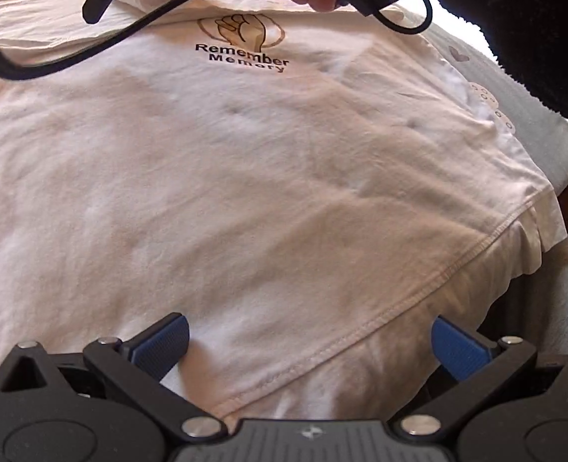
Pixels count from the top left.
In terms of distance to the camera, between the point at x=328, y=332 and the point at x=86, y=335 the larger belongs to the point at x=328, y=332.
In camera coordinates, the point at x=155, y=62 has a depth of nine inches.
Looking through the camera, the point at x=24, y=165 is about six inches away.
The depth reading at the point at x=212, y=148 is eight inches.
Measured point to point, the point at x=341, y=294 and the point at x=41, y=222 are six inches apart.
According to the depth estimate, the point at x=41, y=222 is six inches from the camera.
